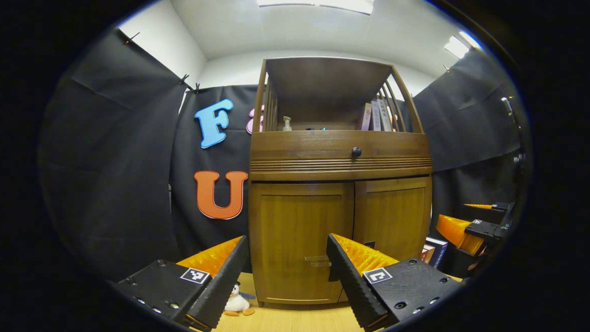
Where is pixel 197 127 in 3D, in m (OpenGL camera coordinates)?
(-0.566, 0.255, -0.794)

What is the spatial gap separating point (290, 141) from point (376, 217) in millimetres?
321

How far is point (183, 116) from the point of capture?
29.94 inches

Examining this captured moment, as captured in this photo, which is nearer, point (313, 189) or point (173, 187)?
point (313, 189)

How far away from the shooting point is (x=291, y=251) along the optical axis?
14.68 inches

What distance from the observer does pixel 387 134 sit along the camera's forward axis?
0.39 metres

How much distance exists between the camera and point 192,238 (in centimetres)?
68.2

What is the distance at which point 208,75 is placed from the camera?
1.40m

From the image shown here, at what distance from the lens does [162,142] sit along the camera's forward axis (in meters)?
0.60

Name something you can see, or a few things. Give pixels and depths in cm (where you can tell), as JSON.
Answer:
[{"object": "wooden shoe cabinet", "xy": [341, 159], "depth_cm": 38.6}, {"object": "bottle", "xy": [286, 123]}, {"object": "plush penguin", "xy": [237, 302]}, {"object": "wooden floor", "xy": [298, 325]}]

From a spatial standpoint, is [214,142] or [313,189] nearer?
[313,189]

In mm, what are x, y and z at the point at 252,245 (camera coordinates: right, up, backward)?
(-113, -244, -377)

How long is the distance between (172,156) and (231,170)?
0.36 meters

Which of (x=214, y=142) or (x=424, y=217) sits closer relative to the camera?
(x=424, y=217)

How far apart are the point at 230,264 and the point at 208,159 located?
0.81m

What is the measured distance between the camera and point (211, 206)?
72.6 centimetres

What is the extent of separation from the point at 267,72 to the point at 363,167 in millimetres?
607

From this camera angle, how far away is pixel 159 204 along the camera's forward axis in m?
0.55
